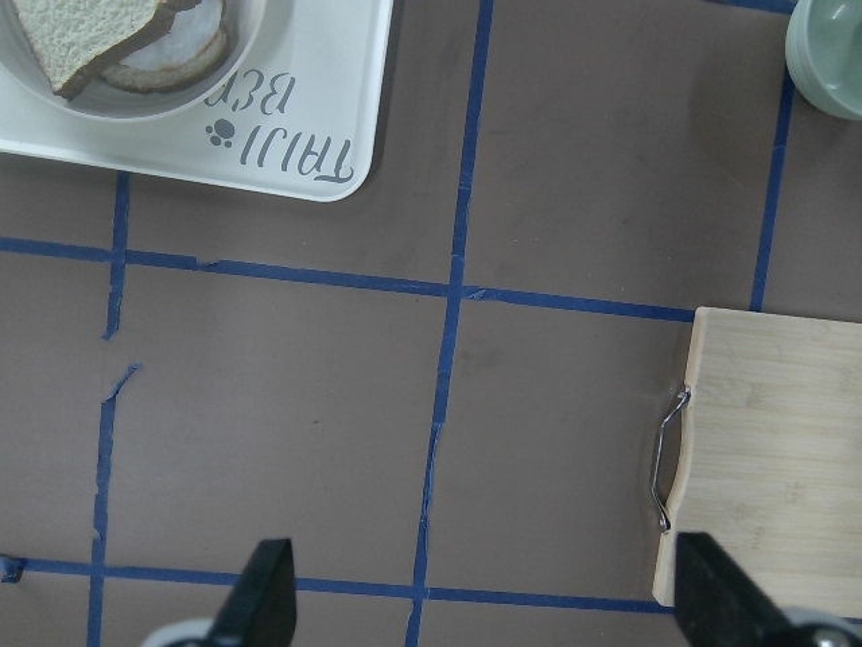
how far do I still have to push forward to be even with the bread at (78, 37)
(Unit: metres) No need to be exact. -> 0.27
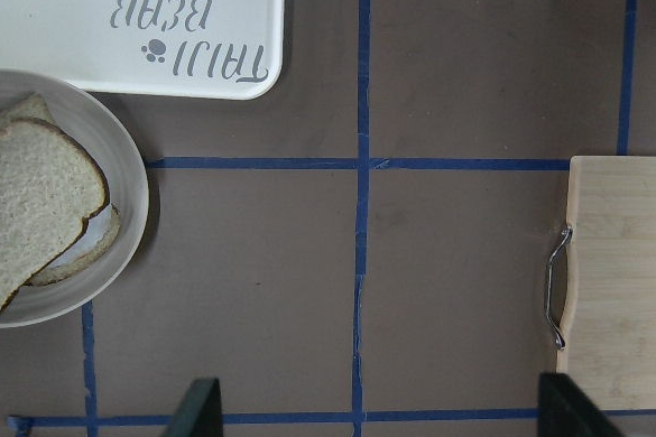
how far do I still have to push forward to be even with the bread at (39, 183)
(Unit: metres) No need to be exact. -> 0.28
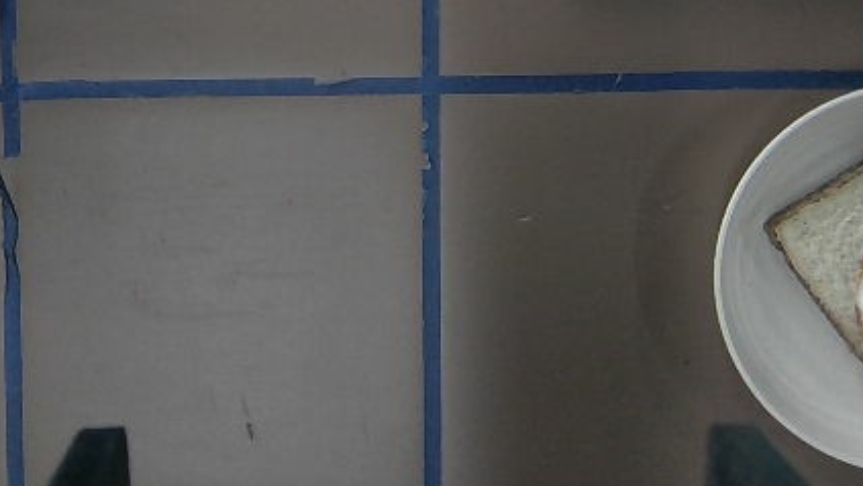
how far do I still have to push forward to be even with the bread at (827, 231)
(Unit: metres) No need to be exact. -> 0.32
